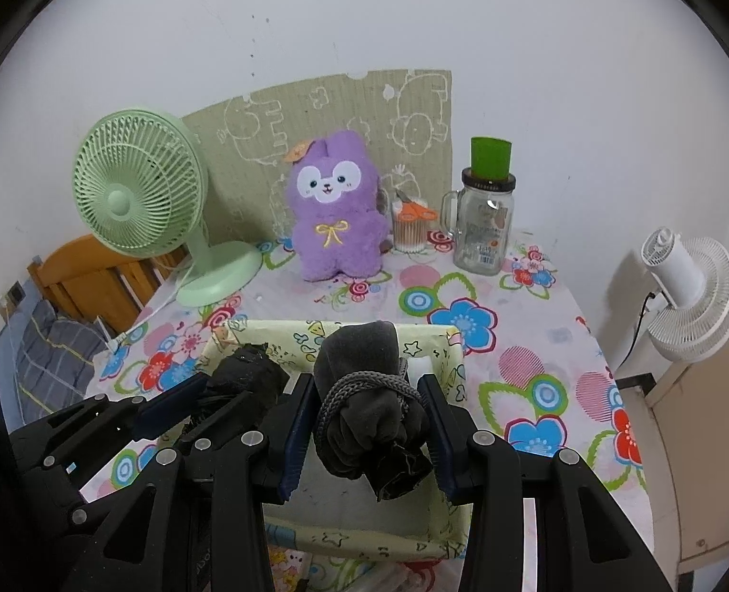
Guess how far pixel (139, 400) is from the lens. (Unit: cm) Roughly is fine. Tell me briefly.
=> The range from the camera to pixel (139, 400) is 10 cm.
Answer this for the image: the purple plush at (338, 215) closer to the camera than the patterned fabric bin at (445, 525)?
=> No
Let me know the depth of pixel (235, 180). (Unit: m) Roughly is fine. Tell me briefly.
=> Pixel (235, 180) lies at roughly 0.46 m from the camera.
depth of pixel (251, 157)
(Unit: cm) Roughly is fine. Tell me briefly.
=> The distance between the lens and pixel (251, 157) is 44 cm.
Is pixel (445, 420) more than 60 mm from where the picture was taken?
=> Yes
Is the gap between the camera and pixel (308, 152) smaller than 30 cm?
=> No
